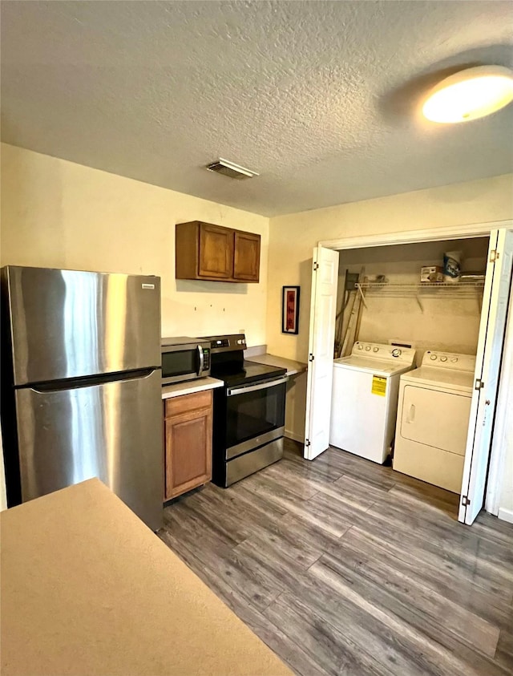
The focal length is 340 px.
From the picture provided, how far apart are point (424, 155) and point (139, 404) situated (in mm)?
2315

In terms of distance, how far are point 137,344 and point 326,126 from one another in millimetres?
1588

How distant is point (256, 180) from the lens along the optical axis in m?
2.61

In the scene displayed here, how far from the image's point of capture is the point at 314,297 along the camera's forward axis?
311 centimetres

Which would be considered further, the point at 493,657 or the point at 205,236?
the point at 205,236

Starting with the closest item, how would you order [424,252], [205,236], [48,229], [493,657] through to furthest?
[493,657], [48,229], [205,236], [424,252]

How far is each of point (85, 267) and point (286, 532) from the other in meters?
2.35

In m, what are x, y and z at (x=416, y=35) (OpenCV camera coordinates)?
(0.54, -1.02, 1.15)

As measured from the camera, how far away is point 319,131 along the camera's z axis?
1814 mm

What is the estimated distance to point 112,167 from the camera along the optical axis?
240cm

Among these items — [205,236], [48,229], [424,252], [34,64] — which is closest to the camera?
[34,64]

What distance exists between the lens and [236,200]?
3.17m

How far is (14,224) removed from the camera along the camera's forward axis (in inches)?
83.7

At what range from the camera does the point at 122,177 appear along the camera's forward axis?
260 centimetres

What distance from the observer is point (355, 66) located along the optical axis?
1.31m

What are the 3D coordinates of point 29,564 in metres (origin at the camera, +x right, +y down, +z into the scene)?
(-0.53, 0.53, 0.80)

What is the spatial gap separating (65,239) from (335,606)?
9.12 feet

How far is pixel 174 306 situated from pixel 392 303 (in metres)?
2.39

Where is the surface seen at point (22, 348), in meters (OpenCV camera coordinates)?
(-1.13, 0.05, 1.64)

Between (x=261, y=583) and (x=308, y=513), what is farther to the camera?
(x=308, y=513)

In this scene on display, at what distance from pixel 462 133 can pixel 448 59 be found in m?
0.63

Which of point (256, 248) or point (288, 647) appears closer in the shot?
point (288, 647)

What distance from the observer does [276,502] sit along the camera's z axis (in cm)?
266
